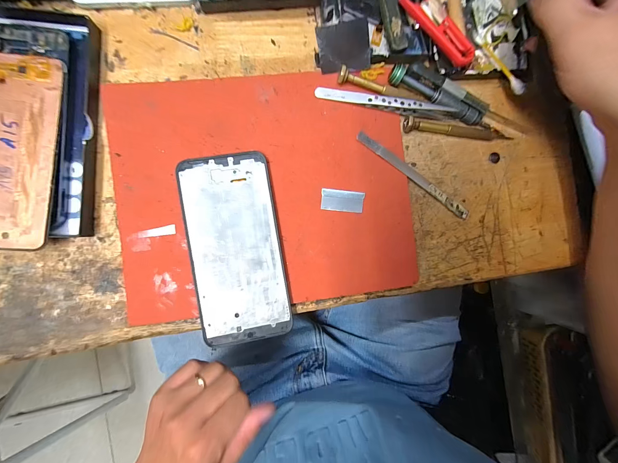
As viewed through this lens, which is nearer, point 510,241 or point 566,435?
point 510,241

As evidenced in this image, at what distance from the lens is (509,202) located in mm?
273

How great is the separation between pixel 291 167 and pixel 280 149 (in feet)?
0.060

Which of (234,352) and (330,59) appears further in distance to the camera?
(234,352)

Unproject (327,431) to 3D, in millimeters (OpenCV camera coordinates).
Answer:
(20, 212, 294)

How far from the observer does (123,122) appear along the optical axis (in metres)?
0.233

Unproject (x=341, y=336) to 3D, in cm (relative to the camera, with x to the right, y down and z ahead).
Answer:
(4.9, 15.9, 41.8)

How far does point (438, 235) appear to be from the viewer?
0.873ft

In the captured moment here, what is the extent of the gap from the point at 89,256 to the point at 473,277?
347mm

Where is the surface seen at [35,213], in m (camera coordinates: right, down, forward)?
(-0.211, -0.014, 0.214)

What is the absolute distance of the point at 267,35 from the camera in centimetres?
25.0

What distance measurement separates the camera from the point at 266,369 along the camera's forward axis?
411mm

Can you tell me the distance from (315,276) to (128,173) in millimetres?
181

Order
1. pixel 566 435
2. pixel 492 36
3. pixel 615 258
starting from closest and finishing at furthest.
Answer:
pixel 615 258, pixel 492 36, pixel 566 435

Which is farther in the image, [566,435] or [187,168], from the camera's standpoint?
[566,435]

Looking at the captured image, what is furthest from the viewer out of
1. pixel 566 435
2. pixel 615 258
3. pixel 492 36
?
pixel 566 435

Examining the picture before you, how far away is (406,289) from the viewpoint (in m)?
0.262

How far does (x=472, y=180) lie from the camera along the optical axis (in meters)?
0.270

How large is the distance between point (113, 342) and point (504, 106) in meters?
0.418

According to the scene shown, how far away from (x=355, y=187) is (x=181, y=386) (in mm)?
246

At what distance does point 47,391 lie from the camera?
843 millimetres

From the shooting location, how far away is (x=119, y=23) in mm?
236

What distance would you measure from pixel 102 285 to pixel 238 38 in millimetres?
246
